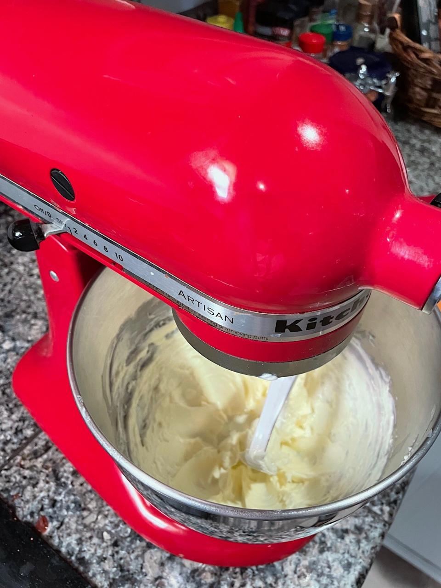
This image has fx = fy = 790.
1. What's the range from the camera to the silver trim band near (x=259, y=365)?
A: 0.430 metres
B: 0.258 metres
A: 0.430 metres
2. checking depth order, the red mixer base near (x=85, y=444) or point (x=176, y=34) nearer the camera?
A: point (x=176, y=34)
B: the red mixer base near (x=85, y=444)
A: point (x=176, y=34)
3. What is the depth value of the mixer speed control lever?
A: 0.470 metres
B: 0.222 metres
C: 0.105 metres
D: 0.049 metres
A: 0.470 metres
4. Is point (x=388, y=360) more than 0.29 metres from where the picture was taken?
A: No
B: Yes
B: Yes
